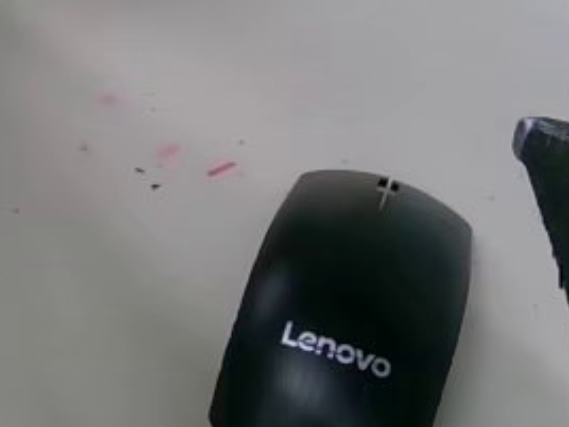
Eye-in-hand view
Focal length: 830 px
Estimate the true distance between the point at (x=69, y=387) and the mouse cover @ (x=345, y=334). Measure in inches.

2.7 inches

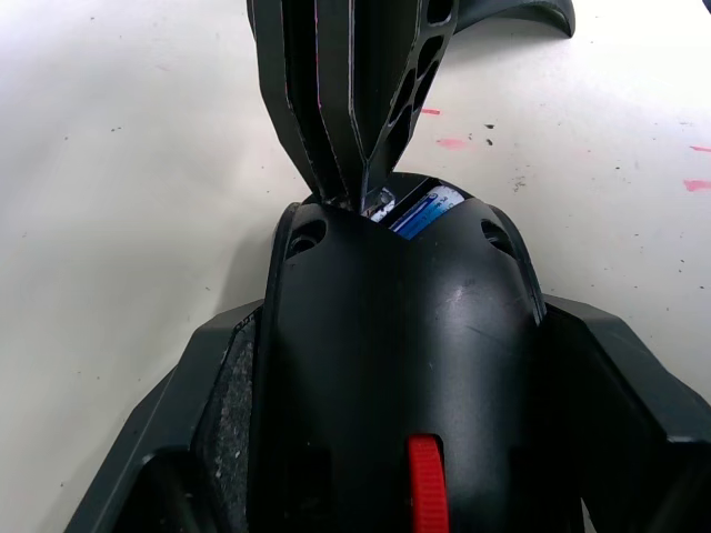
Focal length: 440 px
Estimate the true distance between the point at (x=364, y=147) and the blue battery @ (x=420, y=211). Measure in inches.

0.8 inches

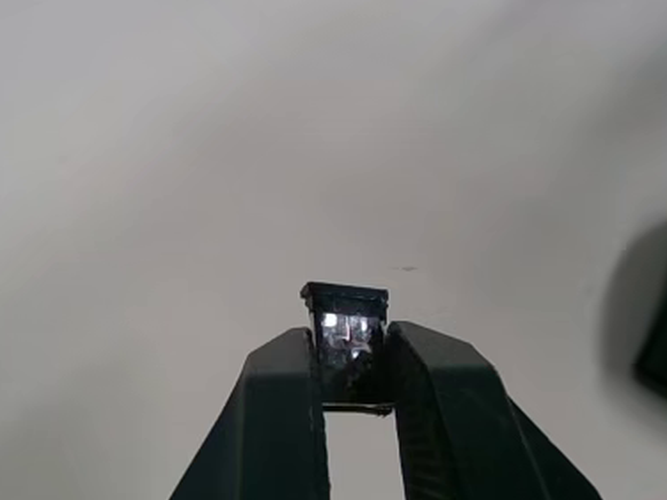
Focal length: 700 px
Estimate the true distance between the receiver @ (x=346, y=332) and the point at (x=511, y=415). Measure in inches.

1.3 inches

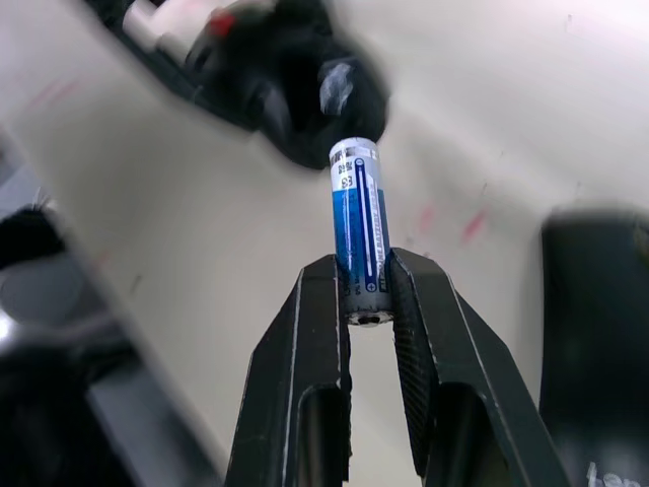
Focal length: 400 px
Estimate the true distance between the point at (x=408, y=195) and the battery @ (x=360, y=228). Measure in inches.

3.0 inches

